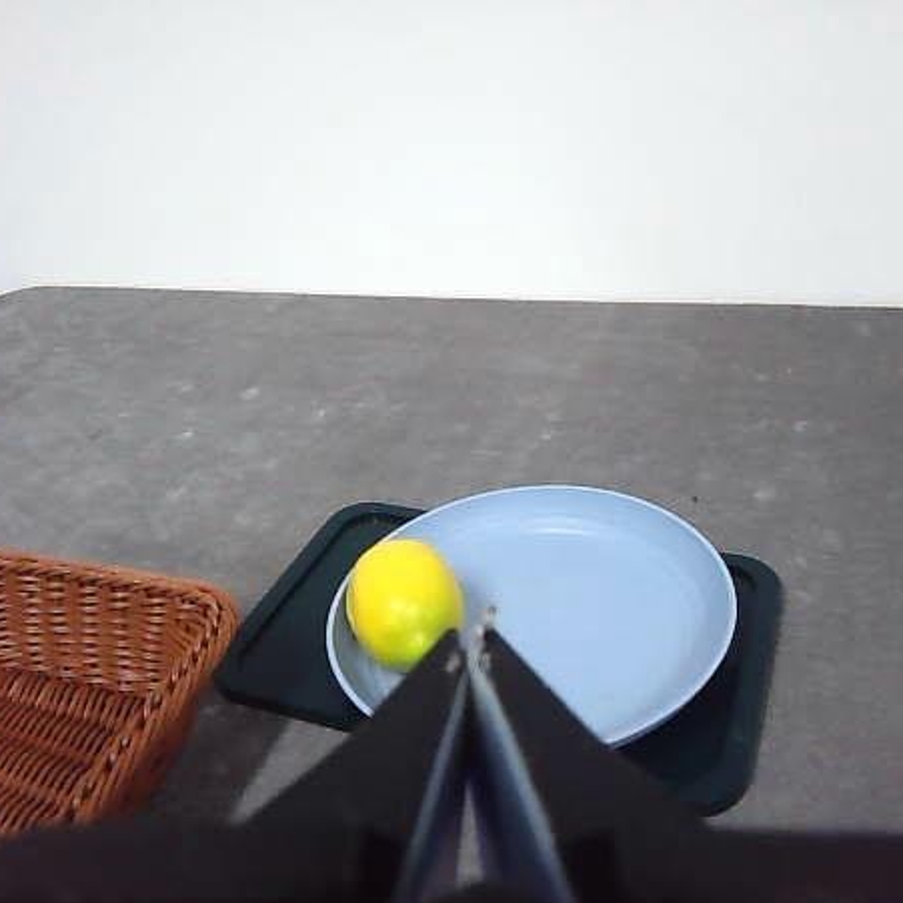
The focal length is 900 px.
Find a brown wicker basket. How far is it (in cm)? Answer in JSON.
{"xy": [11, 691], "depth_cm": 46.2}
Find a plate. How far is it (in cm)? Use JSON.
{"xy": [611, 595], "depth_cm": 46.8}
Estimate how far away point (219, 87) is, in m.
0.82
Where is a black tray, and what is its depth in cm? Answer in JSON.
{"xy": [701, 751], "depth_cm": 38.9}
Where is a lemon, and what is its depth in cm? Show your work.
Pixel: (403, 589)
Endpoints: (356, 637), (444, 561)
Span in pixels = sqrt((444 - 356)^2 + (637 - 561)^2) = 116 px
True span ≈ 5.5 cm
Depth = focal length * true span / span in pixels = 900 * 5.5 / 116 = 42.7 cm
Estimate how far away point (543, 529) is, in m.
0.51
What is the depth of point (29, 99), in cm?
89.2
